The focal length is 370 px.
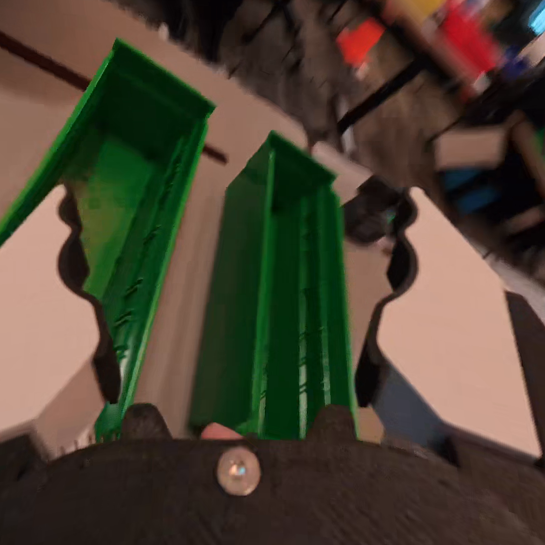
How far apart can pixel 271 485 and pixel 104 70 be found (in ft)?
1.02

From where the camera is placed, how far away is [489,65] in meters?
1.71

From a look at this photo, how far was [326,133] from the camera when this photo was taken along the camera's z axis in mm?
2221

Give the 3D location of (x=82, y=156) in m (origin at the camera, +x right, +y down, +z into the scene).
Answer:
(-0.186, -0.116, 0.334)

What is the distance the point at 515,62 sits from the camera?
432.8 centimetres

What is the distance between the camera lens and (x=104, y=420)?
0.693 feet

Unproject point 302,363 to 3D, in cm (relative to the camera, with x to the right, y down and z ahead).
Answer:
(2.5, 7.8, 37.4)

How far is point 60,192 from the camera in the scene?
0.11m

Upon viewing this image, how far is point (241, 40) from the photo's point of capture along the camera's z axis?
1.96 m

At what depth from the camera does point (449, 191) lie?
320.3 centimetres

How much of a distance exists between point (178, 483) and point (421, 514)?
3.0 cm

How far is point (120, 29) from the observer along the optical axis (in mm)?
422

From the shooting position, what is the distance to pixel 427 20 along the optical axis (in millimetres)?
1581

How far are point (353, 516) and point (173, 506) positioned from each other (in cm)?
2.2

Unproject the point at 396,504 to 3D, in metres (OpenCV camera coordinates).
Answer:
(0.015, 0.028, 0.054)
